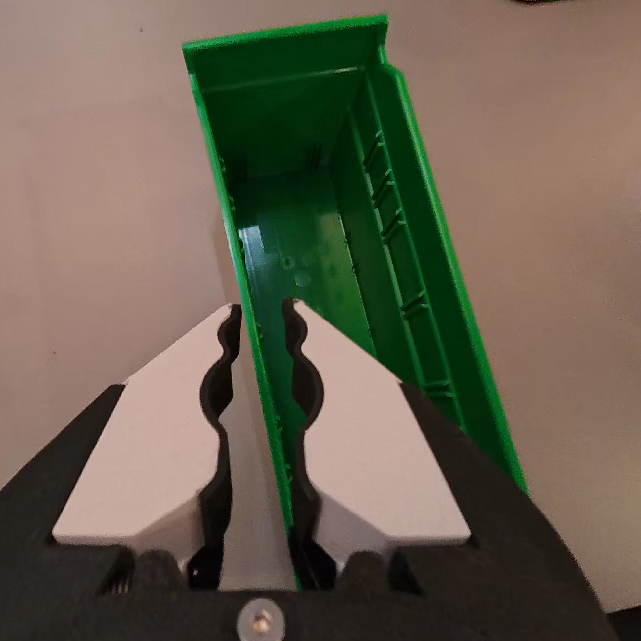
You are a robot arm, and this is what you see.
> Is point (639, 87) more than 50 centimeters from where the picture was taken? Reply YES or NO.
NO.
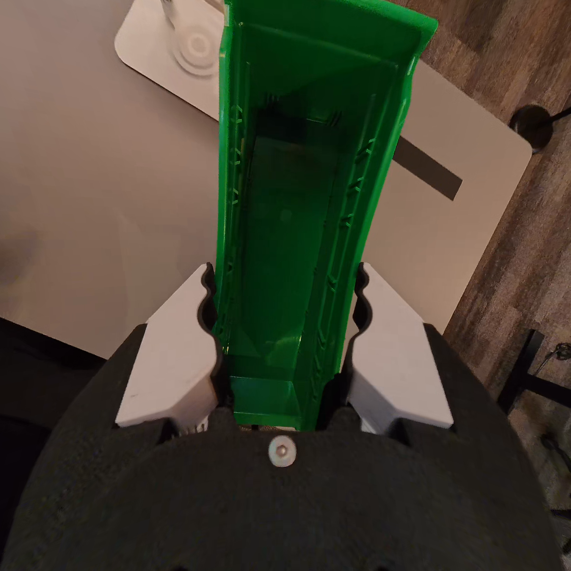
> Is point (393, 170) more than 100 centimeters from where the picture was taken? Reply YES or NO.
NO.
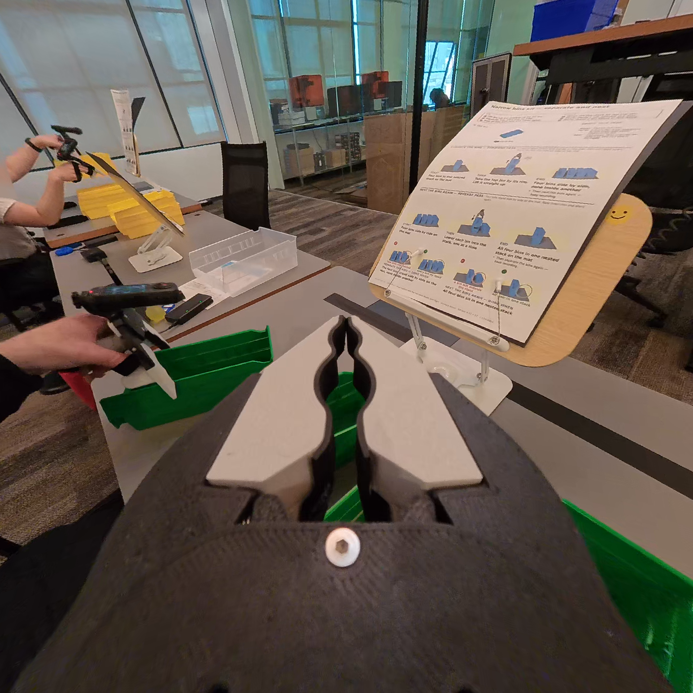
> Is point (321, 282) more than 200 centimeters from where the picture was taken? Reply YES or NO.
NO.
